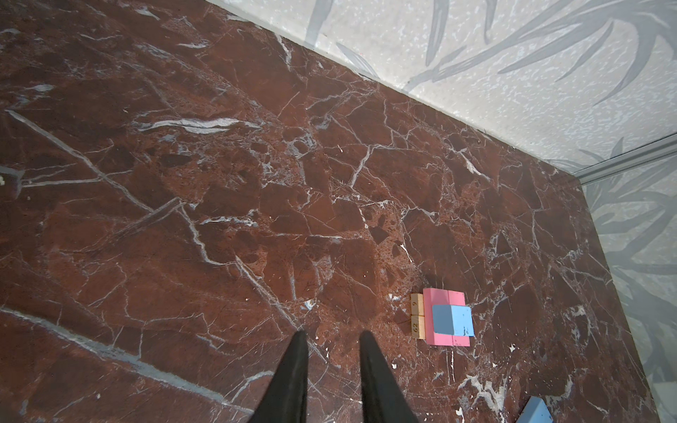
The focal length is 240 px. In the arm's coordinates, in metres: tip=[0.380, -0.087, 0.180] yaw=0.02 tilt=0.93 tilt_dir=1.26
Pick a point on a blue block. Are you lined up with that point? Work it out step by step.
Blue block: pixel (452, 320)
Where the gripper would land if lowered vertically: (265, 330)
Offset right in the picture ≈ 0.187 m
Offset up in the picture ≈ 0.005 m
Picture right, in the arm's axes = (cos(yaw), sin(yaw)) = (cos(0.02), sin(0.02)) = (1.000, 0.020)
Picture up, in the arm's axes = (-sin(yaw), cos(yaw)) = (-0.020, 1.000)
Move = offset right × picture right + offset up × picture up = 0.187 × (1.000, 0.020) + 0.005 × (-0.020, 1.000) = (0.187, 0.009) m
Target = tip + move = (0.380, -0.087) + (0.187, 0.009) = (0.567, -0.078) m
Distance to move = √(0.187² + 0.009²) = 0.187 m
Lined up (within 0.02 m)? 0.187 ≥ 0.02, so no
